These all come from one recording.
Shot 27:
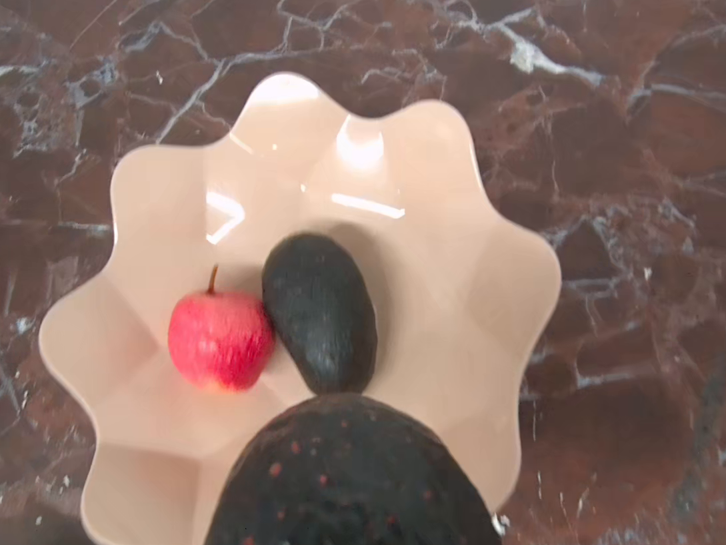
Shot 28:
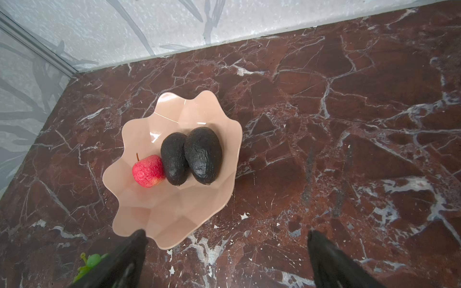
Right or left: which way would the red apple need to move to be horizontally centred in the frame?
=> right
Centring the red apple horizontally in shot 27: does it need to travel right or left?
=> right
